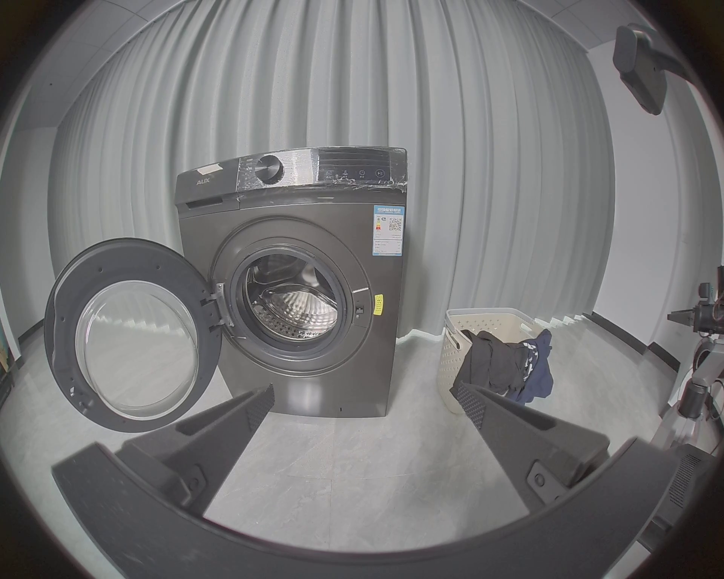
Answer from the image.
**If I'm looking through this camera, how far away is the spot at 450,267?**
38.9 in

**So is the spot at 376,178 further from the camera than 30 in, would you say?**
No

**How far does the spot at 503,299 sit from the spot at 244,319?**
56.5 in

**I'm wondering how far the spot at 240,280 is from the spot at 393,435.**
27.4 in

**Find the distance between the spot at 503,299 and the camera.**
44.9 in

